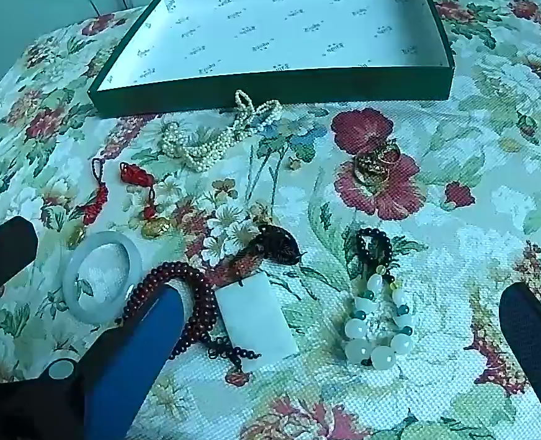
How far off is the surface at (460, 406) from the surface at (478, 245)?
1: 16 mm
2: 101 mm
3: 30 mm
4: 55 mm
2
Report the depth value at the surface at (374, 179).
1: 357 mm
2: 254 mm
2
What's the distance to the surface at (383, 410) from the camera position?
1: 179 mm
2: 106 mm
1
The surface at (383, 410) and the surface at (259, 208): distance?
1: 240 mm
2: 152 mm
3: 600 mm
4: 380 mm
2
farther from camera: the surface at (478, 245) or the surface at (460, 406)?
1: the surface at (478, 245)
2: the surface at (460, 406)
1
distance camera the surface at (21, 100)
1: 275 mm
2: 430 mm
2
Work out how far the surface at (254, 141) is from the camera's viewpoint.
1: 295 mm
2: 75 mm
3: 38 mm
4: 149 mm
1
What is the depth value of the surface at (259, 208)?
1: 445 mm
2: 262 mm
2
